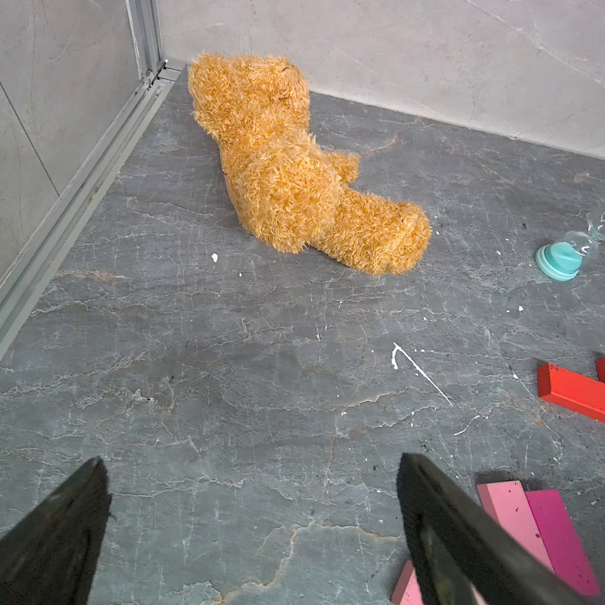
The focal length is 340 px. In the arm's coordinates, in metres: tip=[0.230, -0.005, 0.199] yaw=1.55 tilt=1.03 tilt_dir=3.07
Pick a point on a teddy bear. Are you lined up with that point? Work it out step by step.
Teddy bear: pixel (298, 173)
Where the gripper would land if lowered straight down: (238, 504)
Error right in the image: about 0.030 m
Error up in the image: about 0.162 m
Image right, in the arm's axes = (cos(yaw), sin(yaw)) = (cos(1.55), sin(1.55)) = (0.021, 1.000)
Image up, in the arm's axes = (-sin(yaw), cos(yaw)) = (-1.000, 0.021)
Move = error right * image right + error up * image up = 0.030 * (0.021, 1.000) + 0.162 * (-1.000, 0.021) = (-0.161, 0.033) m
New position = tip + move = (0.230, -0.005) + (-0.161, 0.033) = (0.069, 0.028) m
Length of the move = sqrt((-0.161)^2 + 0.033^2) = 0.164 m
Lined up (within 0.02 m)? 0.164 >= 0.02, so no
